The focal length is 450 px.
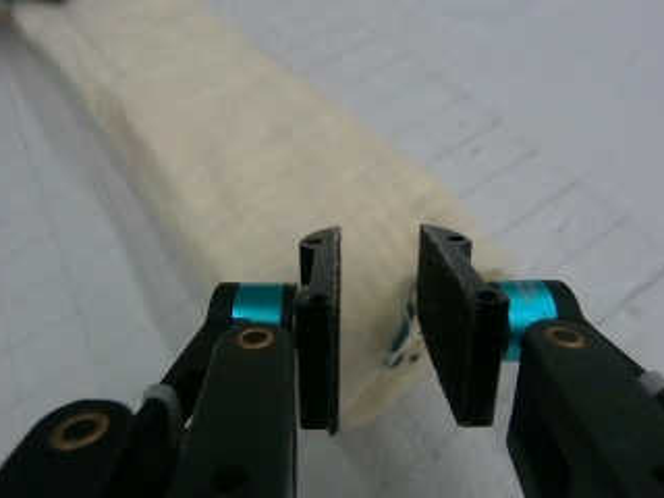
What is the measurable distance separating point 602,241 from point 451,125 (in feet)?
0.232

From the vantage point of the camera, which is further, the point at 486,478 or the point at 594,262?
the point at 594,262

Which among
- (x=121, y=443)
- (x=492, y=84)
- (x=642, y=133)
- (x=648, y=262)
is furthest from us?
(x=492, y=84)

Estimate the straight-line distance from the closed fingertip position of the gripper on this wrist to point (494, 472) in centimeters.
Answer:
5.9

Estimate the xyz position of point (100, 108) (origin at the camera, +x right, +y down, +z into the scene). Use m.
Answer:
(-0.107, -0.065, 0.208)

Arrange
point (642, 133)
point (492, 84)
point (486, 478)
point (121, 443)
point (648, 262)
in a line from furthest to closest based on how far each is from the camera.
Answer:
point (492, 84) → point (642, 133) → point (648, 262) → point (486, 478) → point (121, 443)

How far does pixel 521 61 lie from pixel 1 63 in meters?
0.269

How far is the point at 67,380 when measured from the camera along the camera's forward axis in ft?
0.456

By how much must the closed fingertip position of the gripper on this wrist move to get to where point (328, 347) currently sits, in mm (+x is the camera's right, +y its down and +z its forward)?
(-10, 10, -39)

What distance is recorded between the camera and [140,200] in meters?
0.177

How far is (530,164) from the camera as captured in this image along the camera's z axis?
164 millimetres

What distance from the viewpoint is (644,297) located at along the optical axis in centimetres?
13.2

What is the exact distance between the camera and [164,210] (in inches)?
6.72

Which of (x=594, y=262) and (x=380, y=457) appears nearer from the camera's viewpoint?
(x=380, y=457)

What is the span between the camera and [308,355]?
7.4 cm

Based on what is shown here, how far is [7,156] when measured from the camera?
0.201 m

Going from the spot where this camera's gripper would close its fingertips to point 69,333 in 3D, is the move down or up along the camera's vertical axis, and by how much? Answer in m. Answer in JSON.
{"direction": "down", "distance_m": 0.021}

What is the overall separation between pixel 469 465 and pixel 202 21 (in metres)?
0.239

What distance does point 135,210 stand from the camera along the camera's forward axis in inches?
6.85

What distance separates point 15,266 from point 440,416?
0.158 metres

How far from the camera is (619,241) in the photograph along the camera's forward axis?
0.143 metres

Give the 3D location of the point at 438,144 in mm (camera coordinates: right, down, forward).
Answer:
(42, -41, 175)

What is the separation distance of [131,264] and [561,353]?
143 millimetres

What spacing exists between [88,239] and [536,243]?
0.160m

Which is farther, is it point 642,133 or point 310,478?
point 642,133

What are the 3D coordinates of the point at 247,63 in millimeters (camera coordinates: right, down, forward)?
(-40, -88, 214)

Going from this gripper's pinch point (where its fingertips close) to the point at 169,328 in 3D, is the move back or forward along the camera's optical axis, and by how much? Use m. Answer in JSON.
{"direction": "forward", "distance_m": 0.032}
